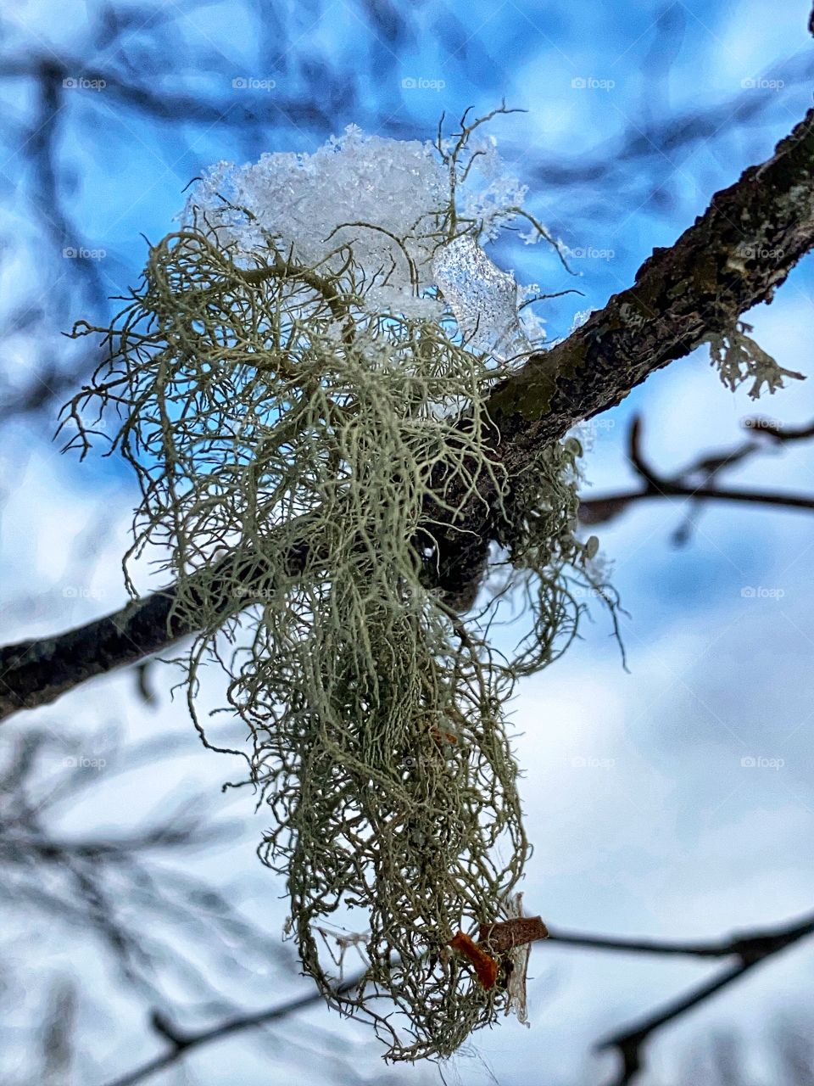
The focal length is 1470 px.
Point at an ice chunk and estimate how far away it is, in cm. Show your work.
Location: (481, 298)
Edge pixels: (449, 243), (515, 356)
Span in pixels = sqrt((515 - 449)^2 + (356 - 243)^2) = 131 px
Physical span ≈ 1.6 cm
Depth = focal length * physical span / span in pixels = 1470 * 1.6 / 131 = 18.0 cm
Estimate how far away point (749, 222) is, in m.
0.144
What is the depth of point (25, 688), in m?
0.207
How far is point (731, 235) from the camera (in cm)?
14.5
